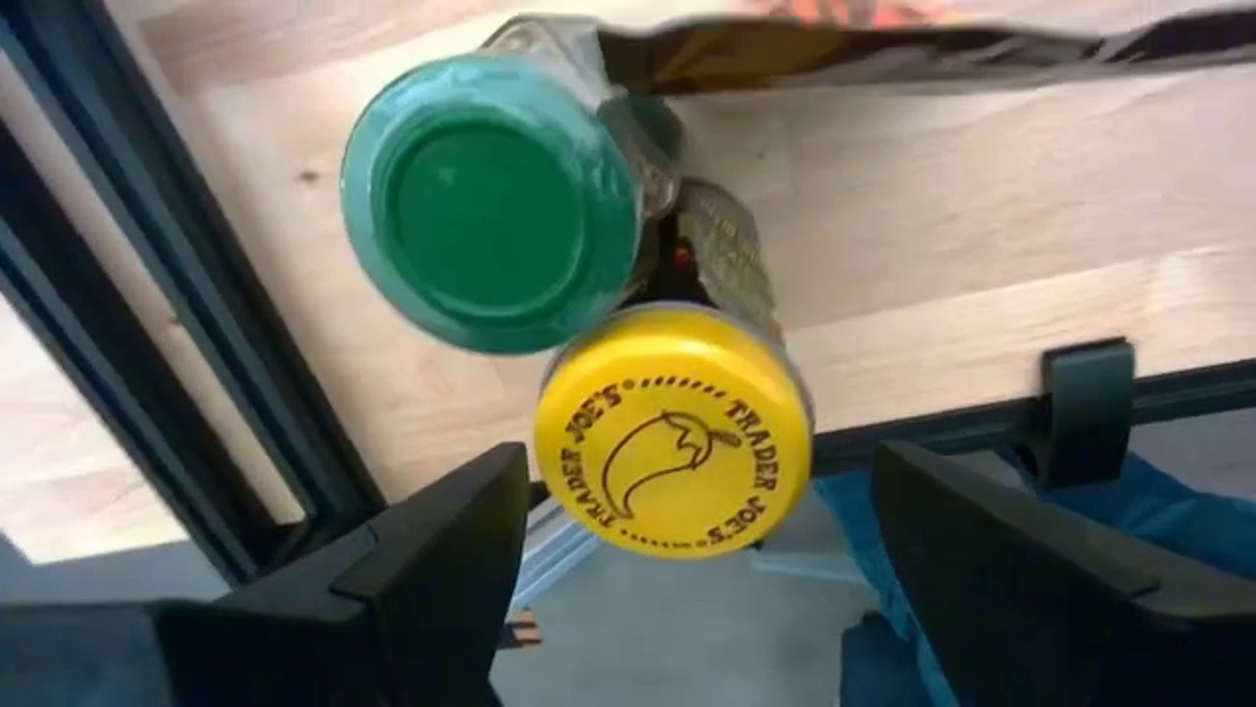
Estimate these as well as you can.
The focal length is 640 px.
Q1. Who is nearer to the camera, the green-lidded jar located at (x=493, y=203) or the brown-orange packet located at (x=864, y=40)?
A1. the green-lidded jar

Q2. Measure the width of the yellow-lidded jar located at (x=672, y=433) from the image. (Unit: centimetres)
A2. 4.6 cm

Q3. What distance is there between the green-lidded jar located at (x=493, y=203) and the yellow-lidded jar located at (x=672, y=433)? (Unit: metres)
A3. 0.045 m

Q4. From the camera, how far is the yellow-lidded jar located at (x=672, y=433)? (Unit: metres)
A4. 0.102 m

